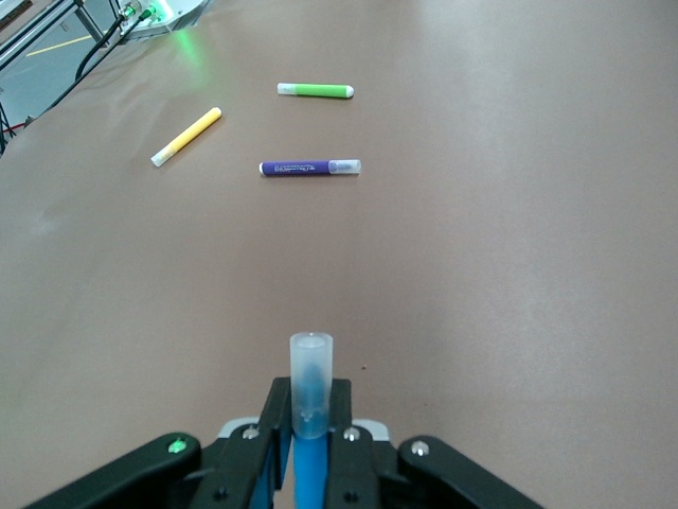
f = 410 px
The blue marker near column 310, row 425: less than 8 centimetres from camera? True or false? False.
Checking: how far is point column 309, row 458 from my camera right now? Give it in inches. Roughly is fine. Roughly 6 inches.
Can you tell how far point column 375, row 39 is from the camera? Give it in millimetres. I'd say 657 millimetres.
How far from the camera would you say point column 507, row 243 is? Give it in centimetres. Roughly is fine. Maybe 36 centimetres.
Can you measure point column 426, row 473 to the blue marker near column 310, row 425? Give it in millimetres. About 56 millimetres apart.
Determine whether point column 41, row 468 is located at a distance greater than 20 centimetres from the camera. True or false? True.
